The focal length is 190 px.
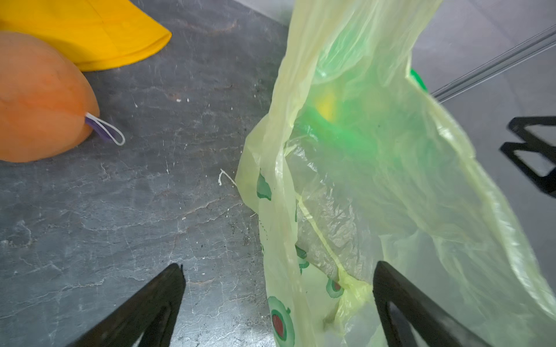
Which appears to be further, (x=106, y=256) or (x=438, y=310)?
(x=106, y=256)

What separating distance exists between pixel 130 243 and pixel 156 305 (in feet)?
0.726

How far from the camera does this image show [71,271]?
21.3cm

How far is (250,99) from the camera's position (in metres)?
0.379

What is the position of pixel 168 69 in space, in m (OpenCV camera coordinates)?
(-0.181, -0.151, 0.323)

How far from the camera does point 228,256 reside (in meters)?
0.287

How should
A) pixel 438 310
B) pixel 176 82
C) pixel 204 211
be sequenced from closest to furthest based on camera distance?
pixel 438 310 < pixel 204 211 < pixel 176 82

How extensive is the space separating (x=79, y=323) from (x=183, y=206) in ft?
0.479

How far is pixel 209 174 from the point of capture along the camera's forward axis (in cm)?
30.6

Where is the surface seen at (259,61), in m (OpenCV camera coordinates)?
(-0.039, -0.209, 0.414)

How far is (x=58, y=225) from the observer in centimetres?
21.8

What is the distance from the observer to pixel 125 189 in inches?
10.00

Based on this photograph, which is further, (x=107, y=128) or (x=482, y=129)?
(x=482, y=129)

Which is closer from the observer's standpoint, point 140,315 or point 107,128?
point 140,315

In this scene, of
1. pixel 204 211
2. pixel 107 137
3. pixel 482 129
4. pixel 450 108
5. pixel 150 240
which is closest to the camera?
pixel 107 137

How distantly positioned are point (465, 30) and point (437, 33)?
69 mm

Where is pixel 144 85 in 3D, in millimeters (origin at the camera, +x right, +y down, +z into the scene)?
(-205, -117, 300)

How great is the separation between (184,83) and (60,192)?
0.699 feet

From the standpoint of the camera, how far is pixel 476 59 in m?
0.602

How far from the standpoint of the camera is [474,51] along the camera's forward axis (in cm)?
57.4

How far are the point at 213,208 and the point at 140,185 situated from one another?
0.332ft

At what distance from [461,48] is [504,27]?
0.085 meters

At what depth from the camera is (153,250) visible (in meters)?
0.250
